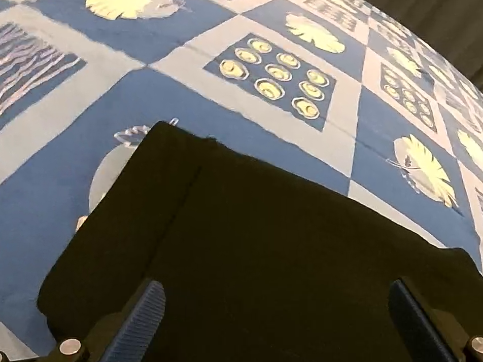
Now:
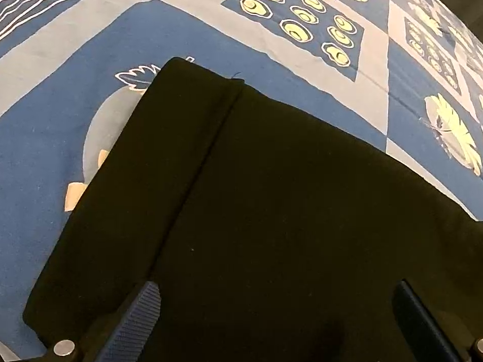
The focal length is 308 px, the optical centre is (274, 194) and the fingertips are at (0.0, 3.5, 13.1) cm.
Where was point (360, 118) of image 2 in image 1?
[325, 164]
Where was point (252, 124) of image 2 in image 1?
[218, 174]
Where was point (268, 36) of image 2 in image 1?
[243, 96]
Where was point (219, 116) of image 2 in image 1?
[192, 168]
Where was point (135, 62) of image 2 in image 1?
[129, 123]
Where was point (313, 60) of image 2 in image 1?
[283, 115]
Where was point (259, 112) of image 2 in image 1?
[224, 165]
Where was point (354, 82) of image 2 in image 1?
[321, 132]
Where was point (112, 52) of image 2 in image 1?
[110, 114]
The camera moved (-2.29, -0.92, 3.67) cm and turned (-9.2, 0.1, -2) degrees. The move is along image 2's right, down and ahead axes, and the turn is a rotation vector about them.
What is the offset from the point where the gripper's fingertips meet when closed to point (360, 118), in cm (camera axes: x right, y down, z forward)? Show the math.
Match in image 1: (325, 164)
Lens distortion: too large to triangulate
Depth by eye: about 24.2 cm
Right of the camera: about 7.1 cm
Down from the camera: about -6.3 cm
From the fingertips = (right, down, depth) - fingertips = (7.1, -6.3, 24.2) - (0.0, 3.5, 13.1) = (7.1, -9.8, 11.1) cm
Would closing now pinch that exact spot? no
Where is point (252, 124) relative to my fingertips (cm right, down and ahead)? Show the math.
Match in image 1: (218, 174)
Lens distortion: small
With the camera's turn undone = (218, 174) rotated by (9.2, -0.1, 2) degrees = (218, 121)
Shift in x = 218 - 252 = -34 px
Pixels from centre = 218 - 274 = -56 px
Depth = (focal length * move right - pixels from centre * move ahead) / shift = (308 * (-2.29) - (-56) * 3.67) / (-34) = (-705.32 - (-205.52)) / (-34) = -499.8 / (-34) = 14.7 cm
Right of the camera = (x - centre x) * depth / focal length = (252 - 274) * 14.7 / 308 = -1.0 cm
Down from the camera = (y - centre y) * depth / focal length = (124 - 194) * 14.7 / 308 = -3.3 cm
From the fingertips = (right, down, depth) - fingertips = (-1.0, -3.3, 14.7) - (0.0, 3.5, 13.1) = (-1.0, -6.8, 1.6) cm
Would closing now pinch that exact spot? no
